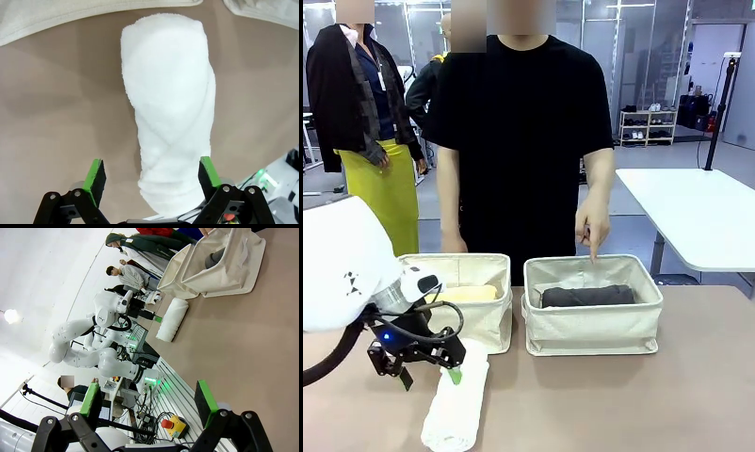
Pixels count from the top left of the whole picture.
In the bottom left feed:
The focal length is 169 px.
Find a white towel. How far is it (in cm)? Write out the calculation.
Position in the image: (172, 319)
Edge pixels: (161, 340), (182, 299)
Span in the image = √((182 − 161)² + (340 − 299)²) = 46 px
Physical span ≈ 20.5 cm
Depth = focal length × physical span / span in the image = 169 × 20.5 / 46 = 75.3 cm
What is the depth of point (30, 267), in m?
3.468
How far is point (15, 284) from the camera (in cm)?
342.5
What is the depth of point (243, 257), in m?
0.375
